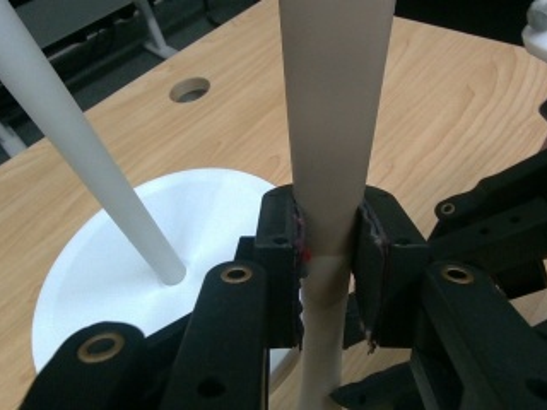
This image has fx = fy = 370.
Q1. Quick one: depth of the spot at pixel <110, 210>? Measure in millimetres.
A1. Around 213 millimetres.

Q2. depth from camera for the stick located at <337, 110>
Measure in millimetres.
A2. Around 70 millimetres.

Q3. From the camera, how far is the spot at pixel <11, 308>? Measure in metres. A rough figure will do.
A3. Around 0.30 metres.

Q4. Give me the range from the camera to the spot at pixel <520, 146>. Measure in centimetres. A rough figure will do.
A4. Around 30 centimetres.

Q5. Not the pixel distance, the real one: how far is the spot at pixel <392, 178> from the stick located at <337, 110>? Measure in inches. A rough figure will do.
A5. Around 10 inches.

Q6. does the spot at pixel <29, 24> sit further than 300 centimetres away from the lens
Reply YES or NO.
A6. NO.

